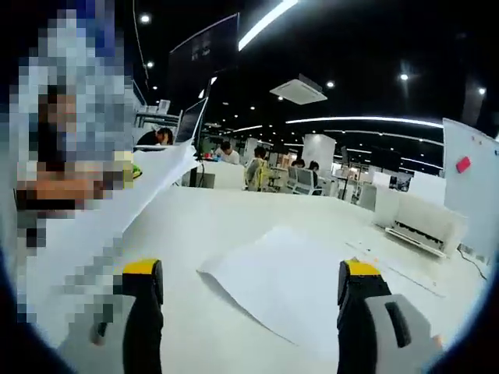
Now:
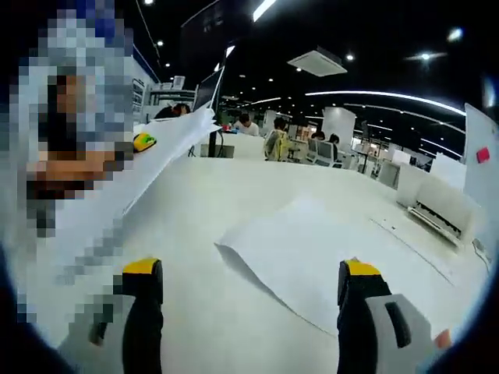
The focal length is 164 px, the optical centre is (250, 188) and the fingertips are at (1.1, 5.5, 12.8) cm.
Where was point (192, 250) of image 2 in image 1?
[176, 275]
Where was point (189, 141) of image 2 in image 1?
[174, 175]
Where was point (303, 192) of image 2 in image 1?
[282, 222]
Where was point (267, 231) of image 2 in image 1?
[245, 260]
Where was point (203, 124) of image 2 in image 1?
[186, 159]
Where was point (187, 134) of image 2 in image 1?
[172, 167]
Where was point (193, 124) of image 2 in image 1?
[177, 158]
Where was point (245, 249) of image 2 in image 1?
[226, 277]
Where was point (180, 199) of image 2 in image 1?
[164, 228]
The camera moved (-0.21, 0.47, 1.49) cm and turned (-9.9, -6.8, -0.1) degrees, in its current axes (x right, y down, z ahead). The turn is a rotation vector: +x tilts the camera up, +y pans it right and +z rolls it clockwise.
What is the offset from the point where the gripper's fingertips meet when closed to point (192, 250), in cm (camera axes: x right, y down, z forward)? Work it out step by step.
Match in image 1: (176, 275)
Lens distortion: too large to triangulate
Depth ≈ 15.1 cm
Right of the camera ≈ -5.9 cm
Down from the camera ≈ 6.3 cm
From the fingertips = (right, down, depth) - fingertips = (-5.9, 6.3, 15.1) - (1.1, 5.5, 12.8) = (-7.0, 0.8, 2.3) cm
Between the fingers? no
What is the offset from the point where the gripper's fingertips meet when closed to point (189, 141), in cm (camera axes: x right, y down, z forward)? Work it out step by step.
Match in image 1: (174, 175)
Lens distortion: small
With the camera's turn undone = (174, 175) rotated by (9.9, 6.8, 0.1) degrees = (195, 147)
Shift in x = 195 - 189 = 6 px, too small to triangulate
Depth ≈ 17.1 cm
Right of the camera ≈ -6.8 cm
Down from the camera ≈ -5.4 cm
From the fingertips = (right, down, depth) - fingertips = (-6.8, -5.4, 17.1) - (1.1, 5.5, 12.8) = (-7.9, -10.9, 4.3) cm
Between the fingers? no
